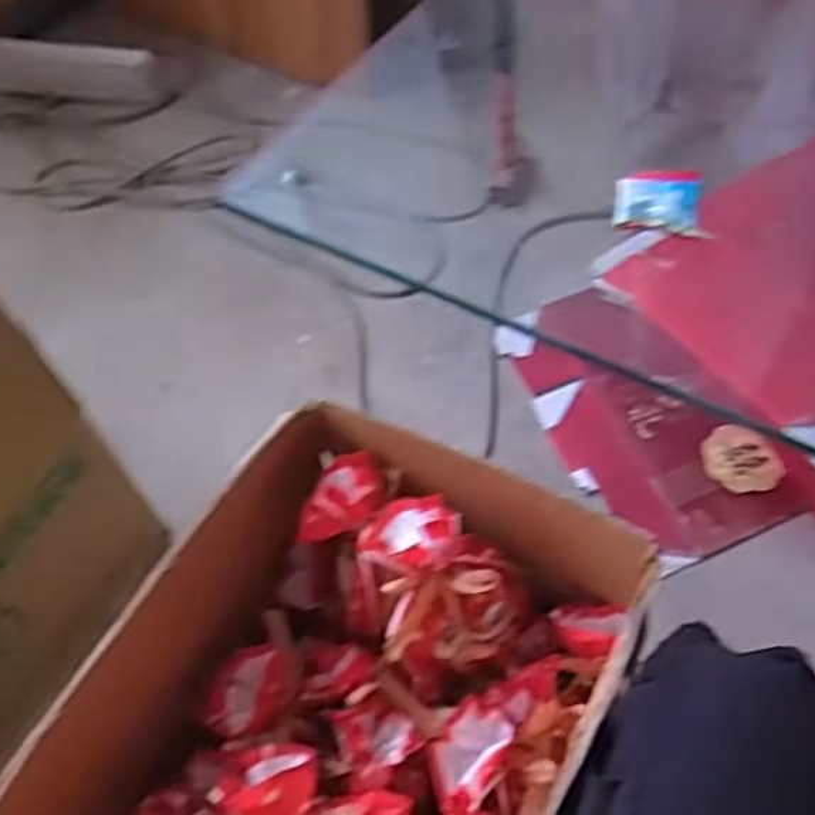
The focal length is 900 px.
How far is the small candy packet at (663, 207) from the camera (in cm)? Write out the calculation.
Opposite edges: (613, 202), (700, 202)
Actual size ≈ 5.1 cm
Size in the image = 700 − 613 = 87 px
Distance = focal length × actual size / size in the image = 900 × 5.1 / 87 = 52.8 cm
